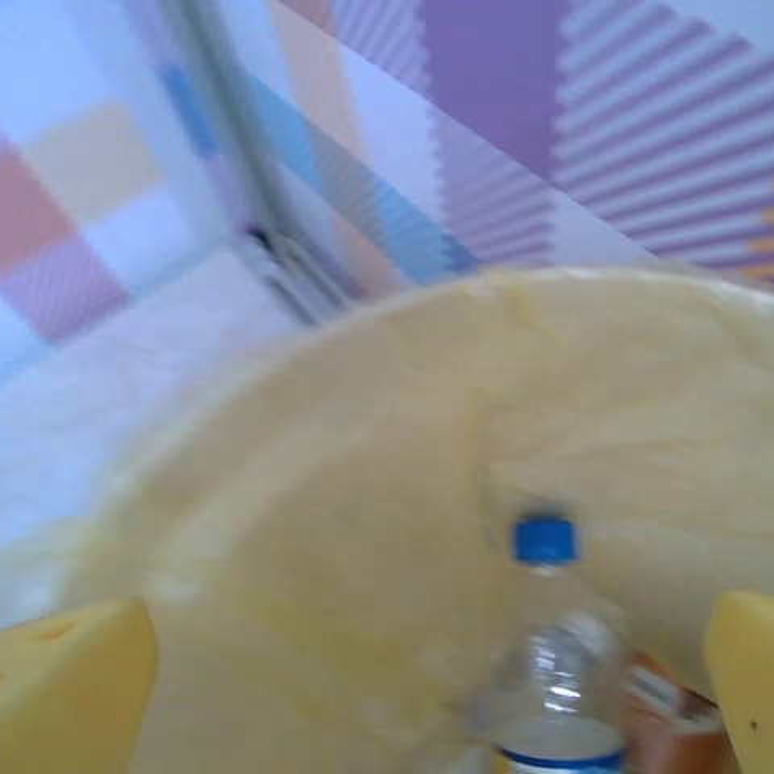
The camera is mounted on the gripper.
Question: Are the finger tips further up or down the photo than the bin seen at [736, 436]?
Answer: down

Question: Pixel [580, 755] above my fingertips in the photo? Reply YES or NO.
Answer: NO

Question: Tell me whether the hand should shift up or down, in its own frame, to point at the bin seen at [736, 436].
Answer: down

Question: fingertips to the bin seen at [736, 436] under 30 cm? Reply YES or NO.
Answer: YES

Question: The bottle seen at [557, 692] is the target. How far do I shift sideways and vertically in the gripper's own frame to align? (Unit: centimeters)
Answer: 6.4 to the right; 18.8 down

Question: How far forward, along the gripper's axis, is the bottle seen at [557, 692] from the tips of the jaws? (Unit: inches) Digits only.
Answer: 5.4

